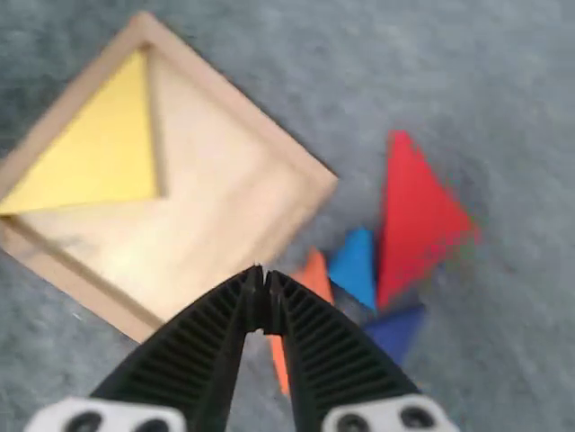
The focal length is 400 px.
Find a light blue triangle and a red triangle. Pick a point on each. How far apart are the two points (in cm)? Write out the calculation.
Light blue triangle: pixel (350, 270), depth: about 21.1 cm
Red triangle: pixel (426, 220), depth: about 21.8 cm
Gap in the image plane: about 4.9 cm
Depth gap = 21.8 - 21.1 = 0.7 cm
Total distance = sqrt(gap in the image plane^2 + depth gap^2) = sqrt(4.9^2 + 0.7^2) = 4.9 cm
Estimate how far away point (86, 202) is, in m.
0.184
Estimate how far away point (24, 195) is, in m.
0.180
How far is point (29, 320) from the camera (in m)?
0.191
